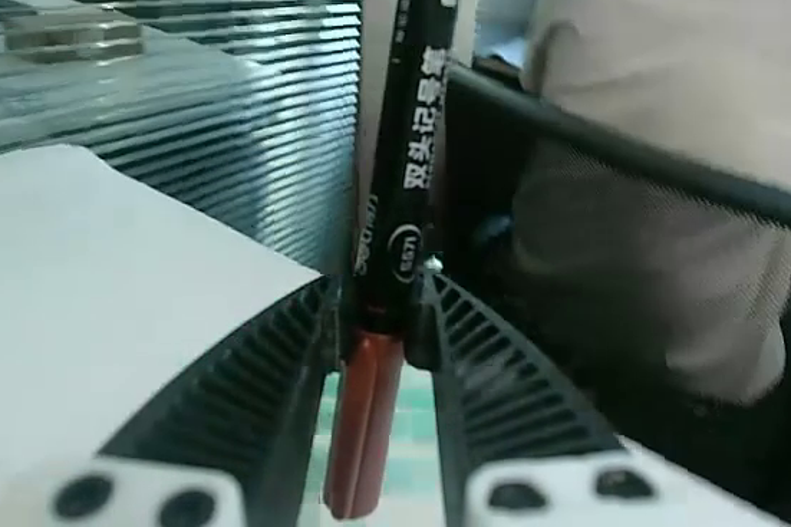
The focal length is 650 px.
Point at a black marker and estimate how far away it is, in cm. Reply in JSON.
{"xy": [411, 96], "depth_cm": 12.3}
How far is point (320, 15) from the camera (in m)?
1.164
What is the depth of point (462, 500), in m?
0.077
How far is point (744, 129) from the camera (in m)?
0.705
